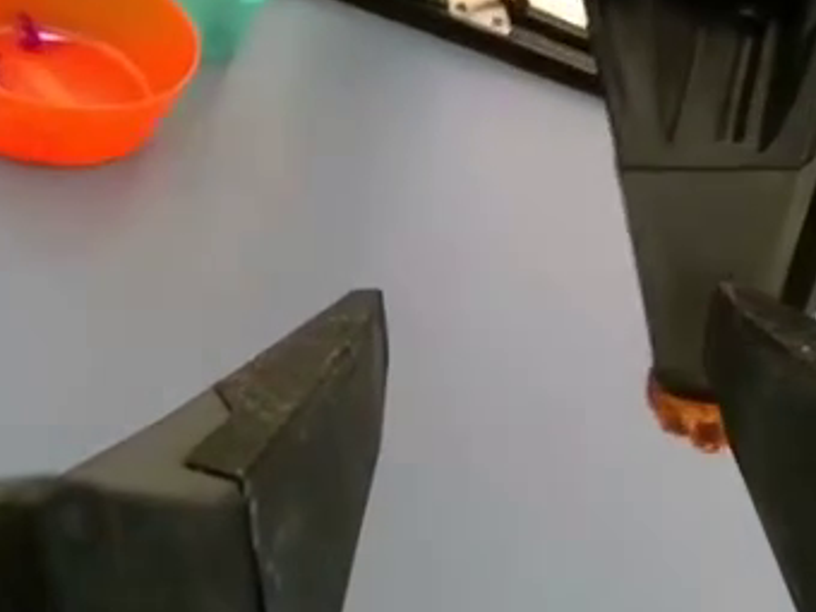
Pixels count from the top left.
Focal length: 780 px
How far is it from the fingertips to the orange bowl at x=46, y=46?
A) 0.58 m
B) 0.35 m
B)
